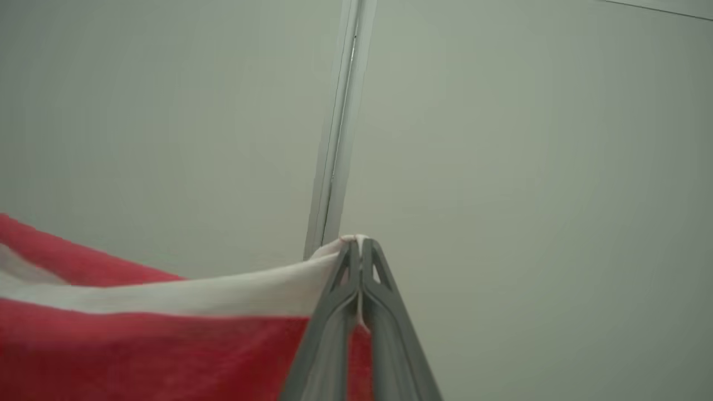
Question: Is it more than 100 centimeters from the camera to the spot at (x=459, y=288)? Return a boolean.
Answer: false

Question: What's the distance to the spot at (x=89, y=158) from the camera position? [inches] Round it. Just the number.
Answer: 25

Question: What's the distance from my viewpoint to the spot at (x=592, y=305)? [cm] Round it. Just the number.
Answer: 54

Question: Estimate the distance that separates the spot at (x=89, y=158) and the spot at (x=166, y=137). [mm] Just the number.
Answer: 209

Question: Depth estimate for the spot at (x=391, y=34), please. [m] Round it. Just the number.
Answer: 0.56

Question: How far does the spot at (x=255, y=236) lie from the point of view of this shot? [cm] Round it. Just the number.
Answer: 61

